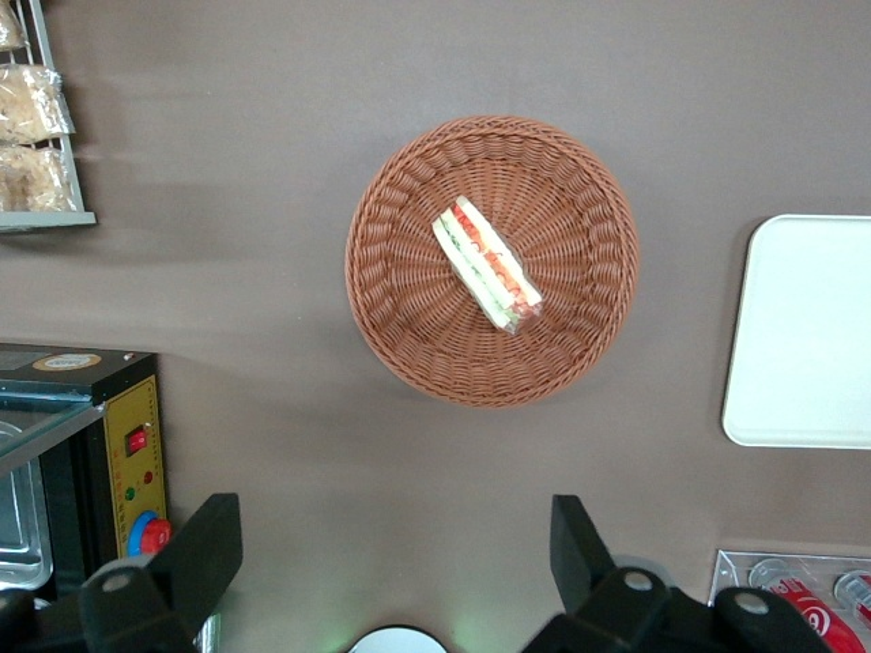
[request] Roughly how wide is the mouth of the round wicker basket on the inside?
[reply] 275mm
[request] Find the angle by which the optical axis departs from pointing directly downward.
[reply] 13 degrees
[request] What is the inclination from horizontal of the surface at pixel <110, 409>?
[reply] 88 degrees
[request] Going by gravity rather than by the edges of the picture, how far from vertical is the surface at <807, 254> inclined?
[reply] 90 degrees
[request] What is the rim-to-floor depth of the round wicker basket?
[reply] 45mm
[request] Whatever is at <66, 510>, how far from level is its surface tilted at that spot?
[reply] 12 degrees
